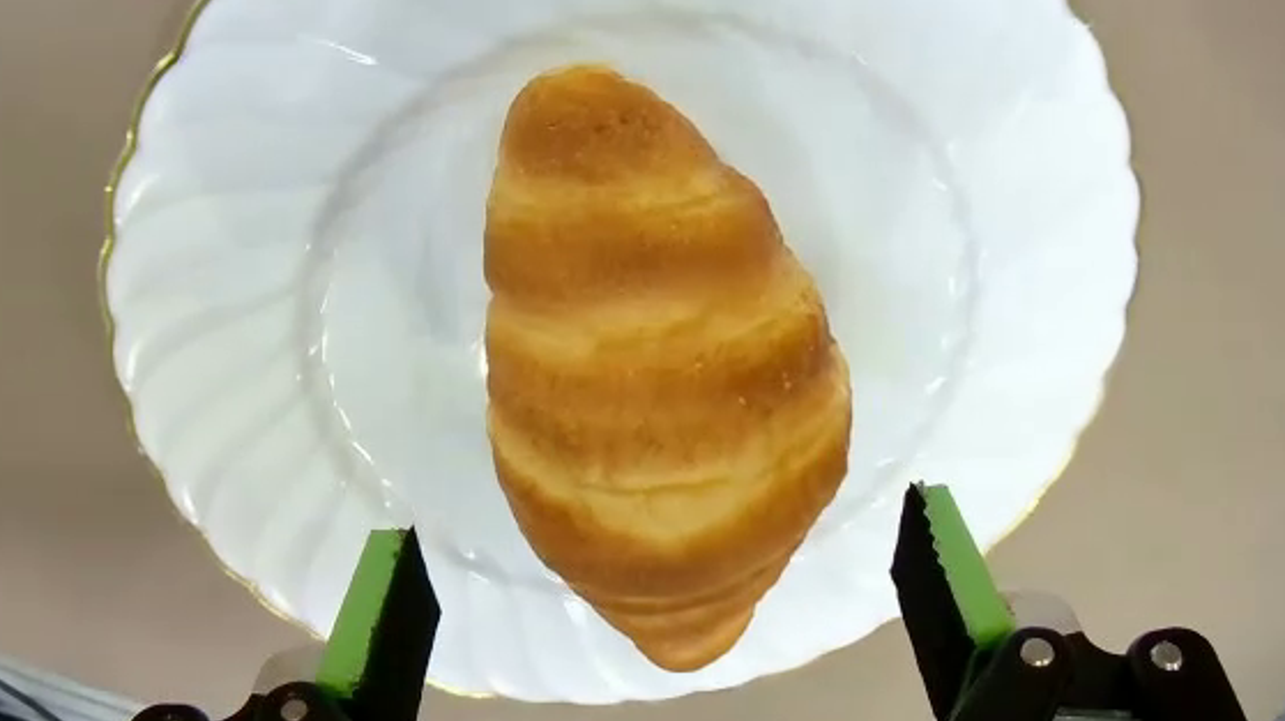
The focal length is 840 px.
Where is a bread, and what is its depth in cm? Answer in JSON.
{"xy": [662, 353], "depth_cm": 13.0}
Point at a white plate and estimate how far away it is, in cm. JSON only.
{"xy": [226, 240], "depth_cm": 14.5}
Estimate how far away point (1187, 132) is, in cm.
16.3
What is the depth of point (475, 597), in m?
0.202
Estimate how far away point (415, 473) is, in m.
0.181
